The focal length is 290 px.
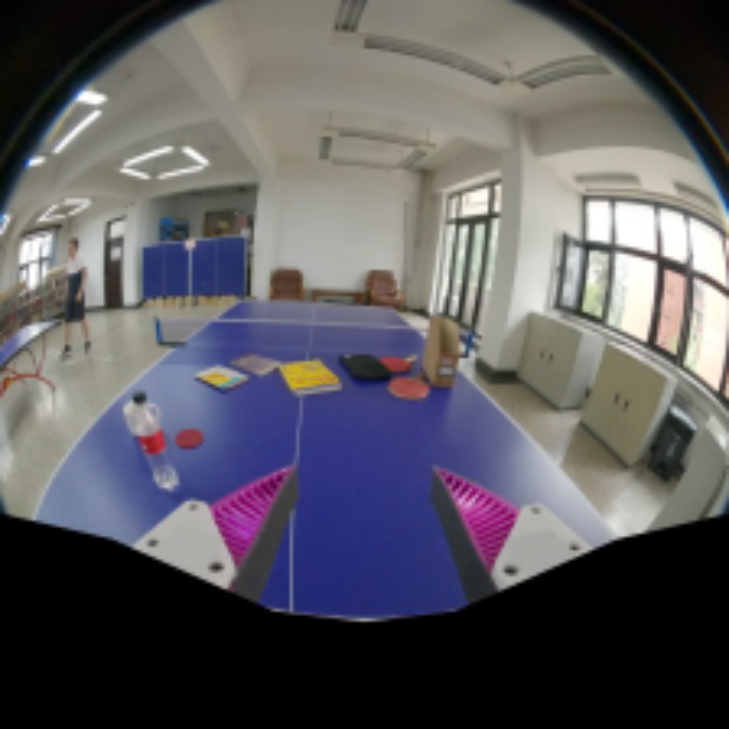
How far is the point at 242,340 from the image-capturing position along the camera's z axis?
1498 millimetres

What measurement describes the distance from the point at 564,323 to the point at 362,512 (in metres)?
3.054

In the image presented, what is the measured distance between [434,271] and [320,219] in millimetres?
2899

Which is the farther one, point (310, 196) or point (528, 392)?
point (310, 196)

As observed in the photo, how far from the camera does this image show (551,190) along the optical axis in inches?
99.59

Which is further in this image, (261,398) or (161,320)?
(161,320)

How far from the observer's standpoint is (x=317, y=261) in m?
6.364

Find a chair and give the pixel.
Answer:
[382, 288]

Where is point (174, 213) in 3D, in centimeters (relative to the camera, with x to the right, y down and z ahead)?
(-627.8, -495.3, 671.6)

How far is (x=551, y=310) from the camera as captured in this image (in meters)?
3.314

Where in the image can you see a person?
(73,294)

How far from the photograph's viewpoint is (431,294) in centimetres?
630.5

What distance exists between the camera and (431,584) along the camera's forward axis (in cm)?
37.6

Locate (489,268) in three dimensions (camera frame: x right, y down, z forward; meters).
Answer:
(2.115, -1.613, 4.309)

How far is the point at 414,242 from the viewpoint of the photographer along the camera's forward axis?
6.484 m

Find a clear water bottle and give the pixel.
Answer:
[151, 437]

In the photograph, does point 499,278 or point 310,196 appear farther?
point 310,196

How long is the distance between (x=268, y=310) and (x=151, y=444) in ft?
6.495

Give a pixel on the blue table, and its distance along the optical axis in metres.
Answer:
(359,440), 0.791 metres

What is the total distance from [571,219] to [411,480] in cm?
429.5

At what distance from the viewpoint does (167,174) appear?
3.957 m
